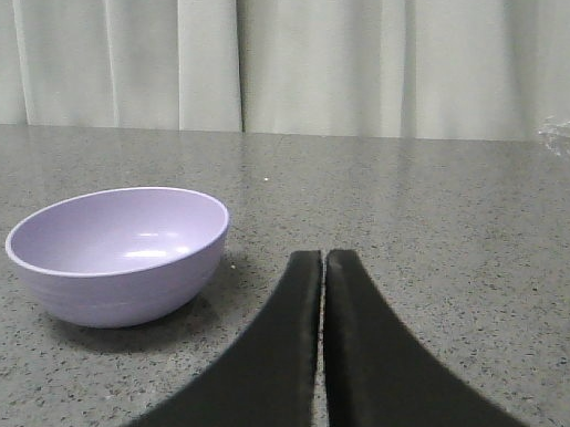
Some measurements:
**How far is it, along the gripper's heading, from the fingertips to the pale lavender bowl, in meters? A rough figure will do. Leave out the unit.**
0.24

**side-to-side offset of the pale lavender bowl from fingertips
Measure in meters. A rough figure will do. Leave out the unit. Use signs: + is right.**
-0.15

